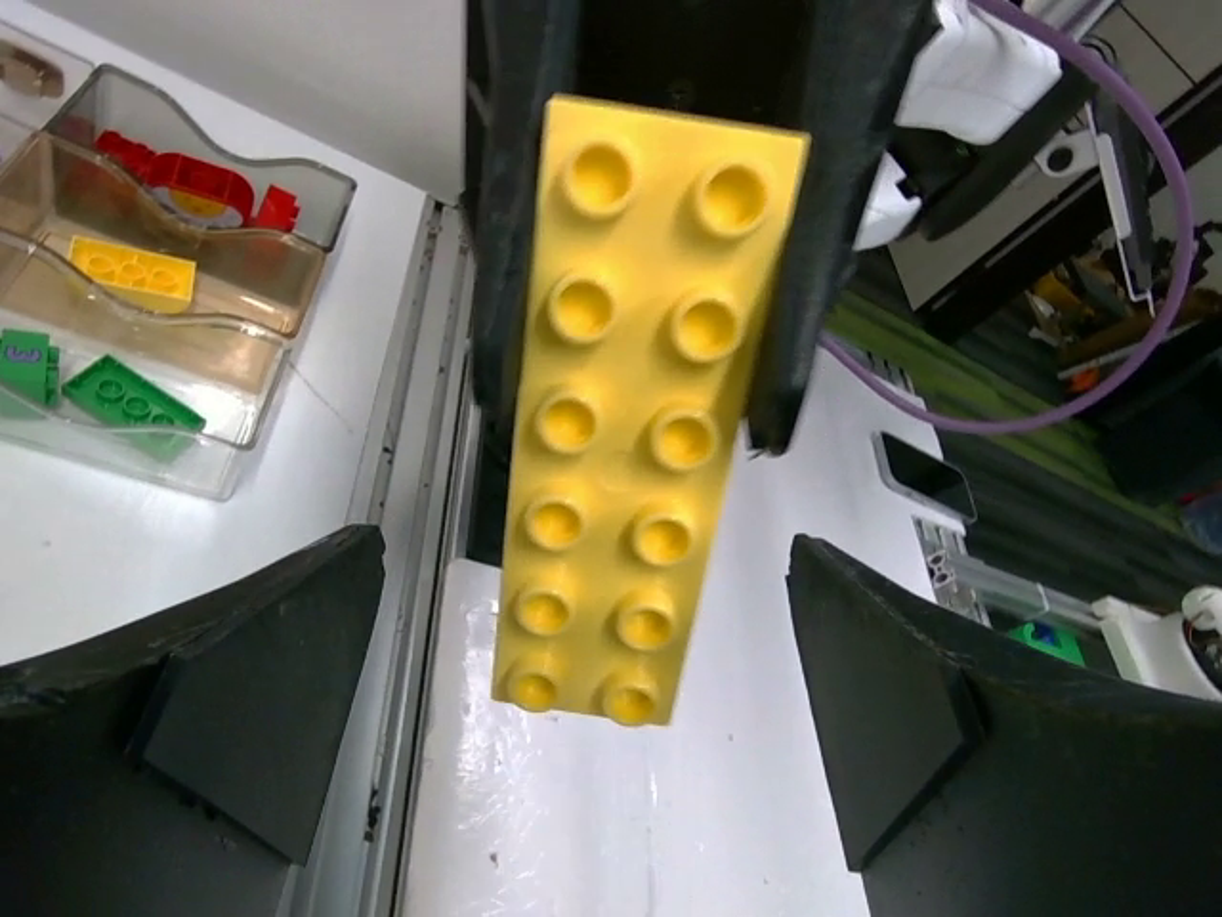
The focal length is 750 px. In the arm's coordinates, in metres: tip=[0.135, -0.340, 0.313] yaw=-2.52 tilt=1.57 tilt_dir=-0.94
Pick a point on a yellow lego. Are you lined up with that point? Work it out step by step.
Yellow lego: at (663, 211)
Going straight down, the gripper lands at: (580, 549)
Gap right in the image ≈ -0.027 m, ignoring height (the point only appears right of the landing spot because of the viewpoint)
Gap up in the image ≈ 0.001 m
Image right, in the arm's axes = (cos(yaw), sin(yaw)) = (cos(-2.52), sin(-2.52)) = (-0.813, -0.582)
Image up, in the arm's axes = (-sin(yaw), cos(yaw)) = (0.582, -0.813)
Move = gap right · image right + gap up · image up = -0.027 · (-0.813, -0.582) + 0.001 · (0.582, -0.813) = (0.023, 0.015) m
New position = tip + move = (0.135, -0.340) + (0.023, 0.015) = (0.158, -0.325) m
Distance to move = √(0.023² + 0.015²) = 0.027 m
Lined up (within 0.02 m)? 0.027 ≥ 0.02, so no
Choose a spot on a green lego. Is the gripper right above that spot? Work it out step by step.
Green lego: at (107, 390)
Going straight down, the gripper lands at: (580, 549)
Gap right in the image ≈ -0.156 m
Gap up in the image ≈ 0.209 m
Image right, in the arm's axes = (cos(yaw), sin(yaw)) = (cos(-2.52), sin(-2.52)) = (-0.813, -0.582)
Image up, in the arm's axes = (-sin(yaw), cos(yaw)) = (0.582, -0.813)
Move = gap right · image right + gap up · image up = -0.156 · (-0.813, -0.582) + 0.209 · (0.582, -0.813) = (0.248, -0.079) m
New position = tip + move = (0.135, -0.340) + (0.248, -0.079) = (0.383, -0.419) m
Distance to move = √(0.248² + (-0.079)²) = 0.260 m
Lined up (within 0.02 m)? 0.260 ≥ 0.02, so no
